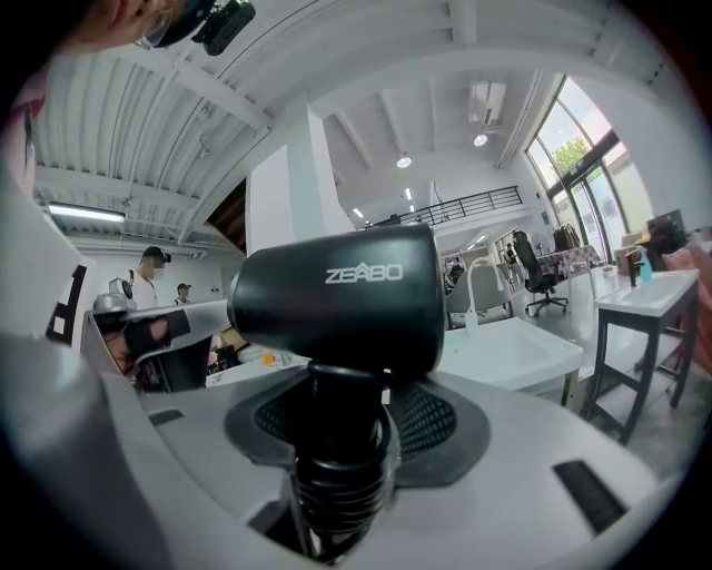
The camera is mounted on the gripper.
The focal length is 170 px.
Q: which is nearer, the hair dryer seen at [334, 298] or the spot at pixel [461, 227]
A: hair dryer seen at [334, 298]
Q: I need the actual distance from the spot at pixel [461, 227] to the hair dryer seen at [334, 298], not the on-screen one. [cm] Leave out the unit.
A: 634.4
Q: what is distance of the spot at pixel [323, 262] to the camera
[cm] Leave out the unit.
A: 9.0
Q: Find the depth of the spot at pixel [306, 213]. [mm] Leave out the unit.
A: 846
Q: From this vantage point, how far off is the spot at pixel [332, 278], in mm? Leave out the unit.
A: 85
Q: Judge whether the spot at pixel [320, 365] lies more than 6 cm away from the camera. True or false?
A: true
